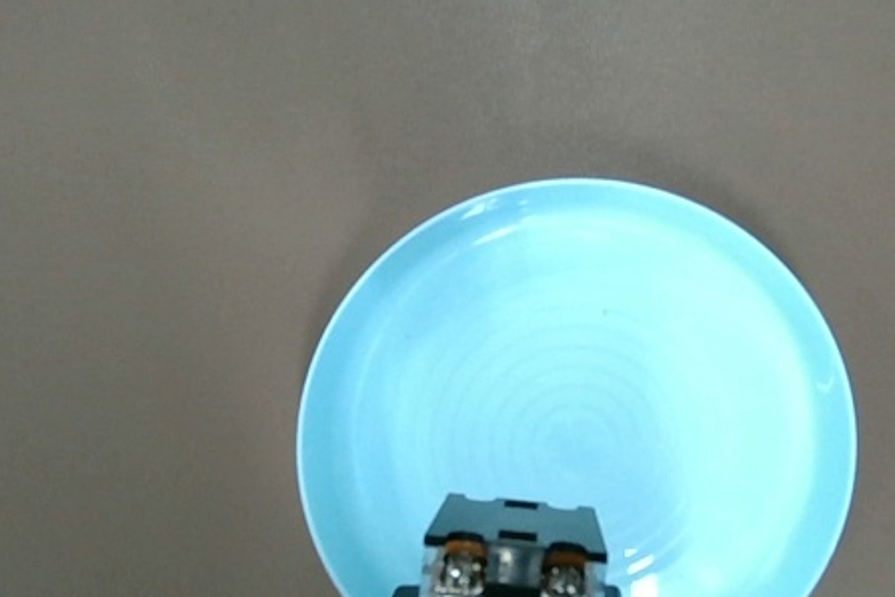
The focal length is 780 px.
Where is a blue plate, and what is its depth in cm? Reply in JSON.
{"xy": [573, 341], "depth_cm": 26.3}
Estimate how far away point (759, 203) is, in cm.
26.1
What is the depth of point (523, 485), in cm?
27.2
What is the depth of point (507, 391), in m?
0.266
